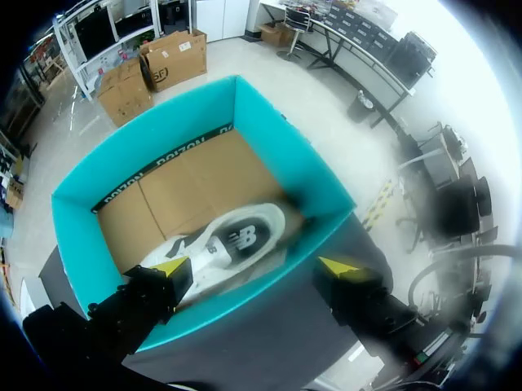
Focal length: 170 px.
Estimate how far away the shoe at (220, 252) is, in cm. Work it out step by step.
True span ≈ 7.9 cm
Opposite edges: (205, 226), (234, 276)
Span in pixels = √((234 - 205)² + (276 - 226)²) = 58 px
Depth = focal length × true span / span in pixels = 170 × 7.9 / 58 = 23.2 cm
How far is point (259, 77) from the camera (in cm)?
156.9
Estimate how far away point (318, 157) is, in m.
0.217
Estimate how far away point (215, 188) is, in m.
0.337
